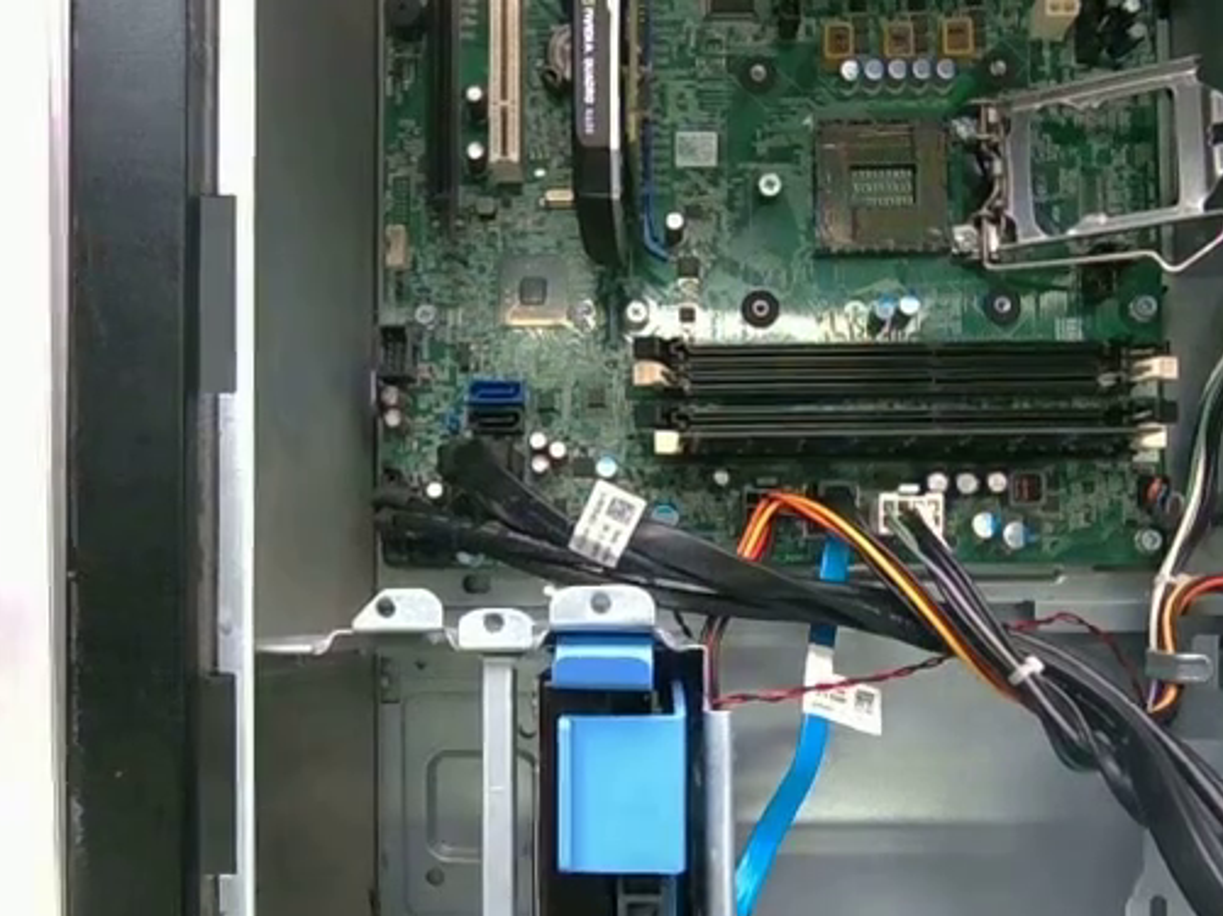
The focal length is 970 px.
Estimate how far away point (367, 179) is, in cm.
30.0
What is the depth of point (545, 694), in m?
0.17
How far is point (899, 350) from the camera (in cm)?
29.5
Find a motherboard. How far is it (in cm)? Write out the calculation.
Position in the image: (687, 274)
Opposite edges: (384, 284), (1163, 284)
Size in the image = 1163 - 384 = 779 px
Real size: about 24.5 cm
Distance = focal length * real size / size in the image = 970 * 24.5 / 779 = 30.5 cm
